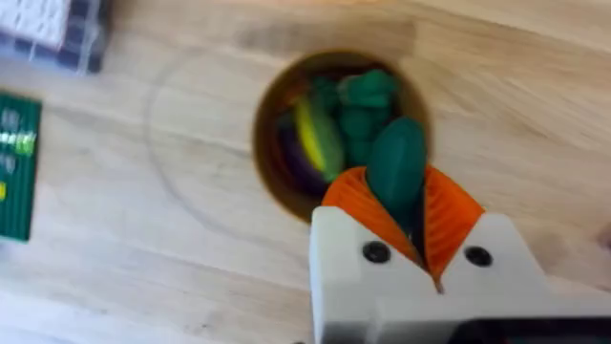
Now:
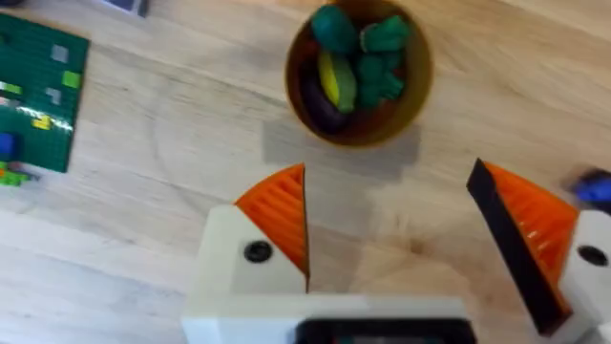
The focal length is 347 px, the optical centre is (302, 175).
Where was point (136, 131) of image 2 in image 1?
[99, 196]
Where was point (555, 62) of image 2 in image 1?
[580, 94]
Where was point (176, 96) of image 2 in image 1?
[140, 157]
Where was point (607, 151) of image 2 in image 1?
out of view
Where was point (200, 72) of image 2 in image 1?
[166, 128]
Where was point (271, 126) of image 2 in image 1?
[252, 185]
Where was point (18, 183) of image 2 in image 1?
out of view
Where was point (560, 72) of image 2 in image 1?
[587, 105]
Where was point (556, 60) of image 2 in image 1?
[581, 92]
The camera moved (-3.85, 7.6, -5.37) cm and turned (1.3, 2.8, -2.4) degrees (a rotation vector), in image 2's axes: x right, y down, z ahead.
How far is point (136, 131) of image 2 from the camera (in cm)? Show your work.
In image 1: (99, 196)
Lens distortion: small
With the camera's turn undone = (99, 196) rotated by (-1.3, -2.8, 2.4) degrees = (74, 196)
Shift in y = 196 - 131 = 65 px
Pixels from centre = 196 - 175 = 21 px
Depth = (focal length * move down - pixels from centre * move ahead) / shift = (347 * 7.6 - 21 * (-5.37)) / 65 = (2637.2 - (-112.77)) / 65 = 2749.97 / 65 = 42.3 cm
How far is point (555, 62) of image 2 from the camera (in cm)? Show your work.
In image 1: (580, 94)
Lens distortion: small
With the camera's turn undone = (580, 94) rotated by (-1.3, -2.8, 2.4) degrees = (555, 116)
Shift in y = 116 - 62 = 54 px
Pixels from centre = 116 - 175 = -59 px
Depth = (focal length * move down - pixels from centre * move ahead) / shift = (347 * 7.6 - (-59) * (-5.37)) / 54 = (2637.2 - 316.83) / 54 = 2320.37 / 54 = 43.0 cm
